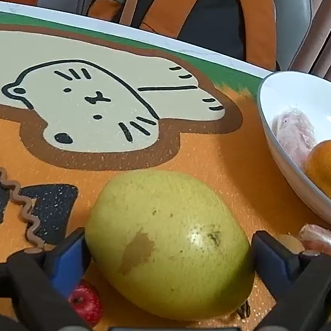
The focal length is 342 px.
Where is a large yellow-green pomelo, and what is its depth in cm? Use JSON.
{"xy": [170, 245], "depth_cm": 11.4}
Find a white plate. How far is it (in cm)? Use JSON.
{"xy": [328, 103], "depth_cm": 32.1}
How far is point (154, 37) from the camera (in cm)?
36.3
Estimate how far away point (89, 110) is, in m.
0.24
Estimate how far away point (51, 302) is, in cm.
7.0
